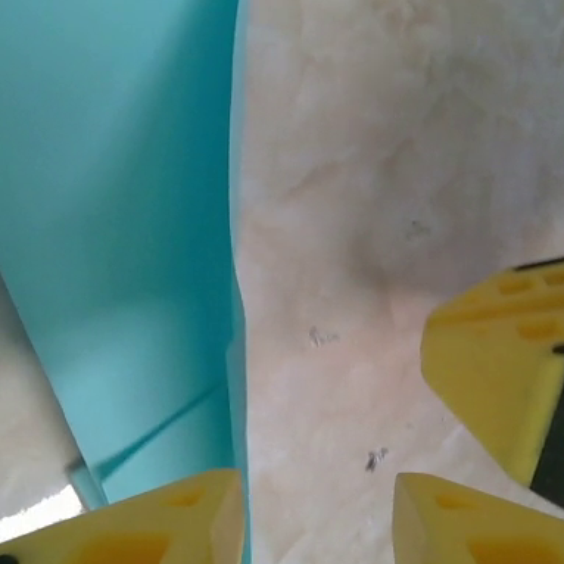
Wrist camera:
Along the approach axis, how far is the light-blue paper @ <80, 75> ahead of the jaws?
That'd be 2.3 inches.
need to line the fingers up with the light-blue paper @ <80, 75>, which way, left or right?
Left, I think.
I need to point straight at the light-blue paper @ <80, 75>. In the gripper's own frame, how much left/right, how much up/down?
Move the gripper 2.0 inches left and 2.3 inches up.
